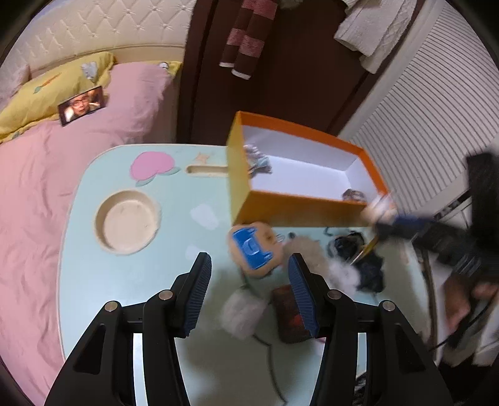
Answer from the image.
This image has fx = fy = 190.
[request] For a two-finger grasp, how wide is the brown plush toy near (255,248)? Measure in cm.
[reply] 4.6
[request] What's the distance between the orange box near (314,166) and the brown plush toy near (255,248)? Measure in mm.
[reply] 208
